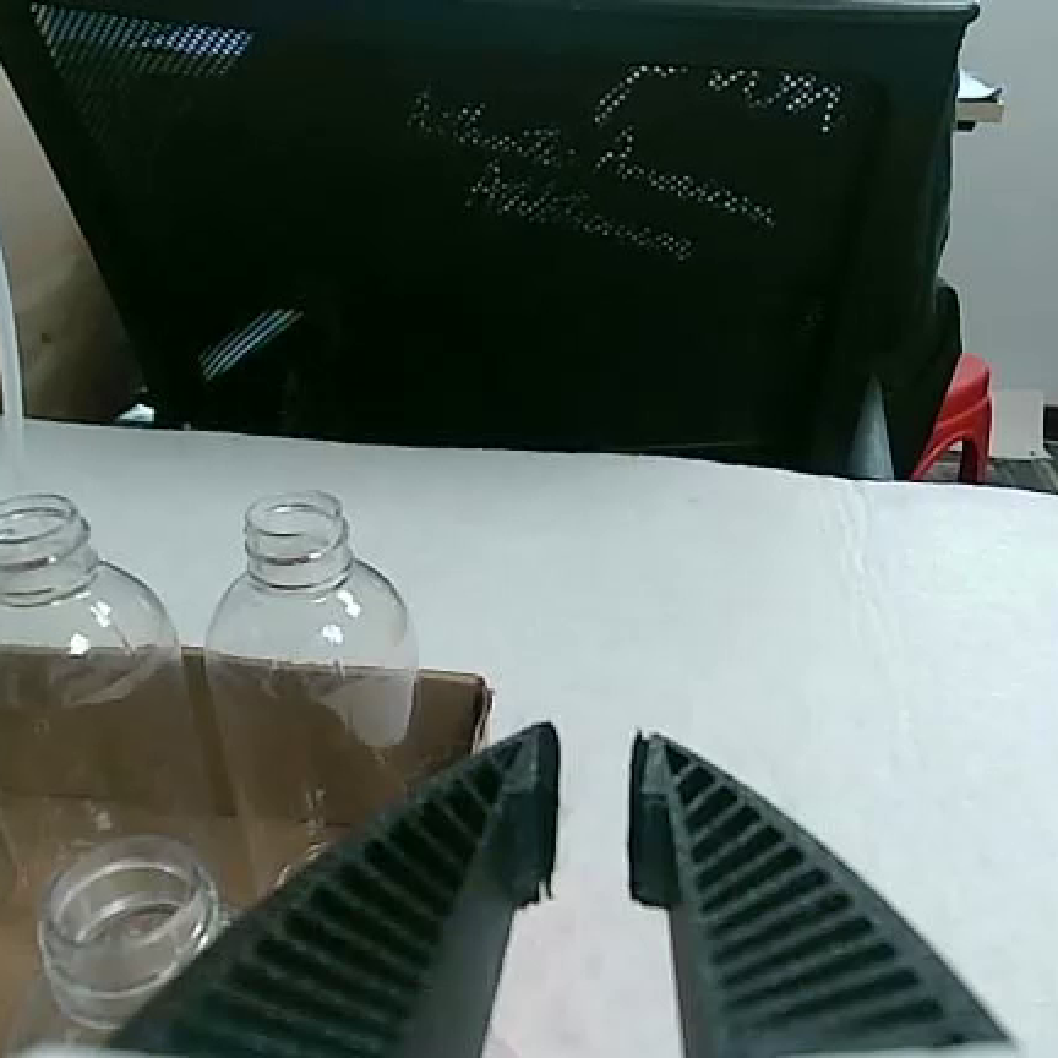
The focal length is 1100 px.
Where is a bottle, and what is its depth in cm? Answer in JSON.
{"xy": [309, 650], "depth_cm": 21.1}
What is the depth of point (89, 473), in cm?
44.8
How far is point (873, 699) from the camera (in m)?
0.357
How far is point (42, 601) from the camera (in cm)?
20.1
